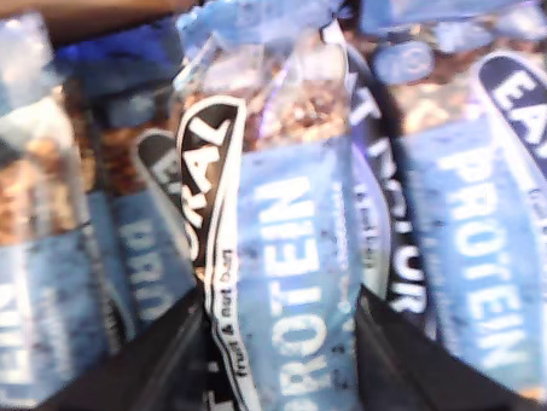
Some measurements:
Relative to the camera, the shiny blue-and-black wrapped snackbar at <283, 287> sits at a depth of 9.8cm.
In the real scene, the spot at pixel <297, 36> and the shiny blue-and-black wrapped snackbar at <283, 287> are separated by 4.5cm, point to point.
The camera sees the spot at pixel <275, 183> at a depth of 9.7cm.
The spot at pixel <390, 0> has a depth from the camera of 11.2cm.
Straight-line distance, the spot at pixel <390, 0> to the spot at pixel <198, 133>: 4.9cm.
The distance between the camera and the spot at pixel <530, 311> comes out to 12.5cm.
The estimated depth of the spot at pixel <436, 152> from the camera is 11.7cm.
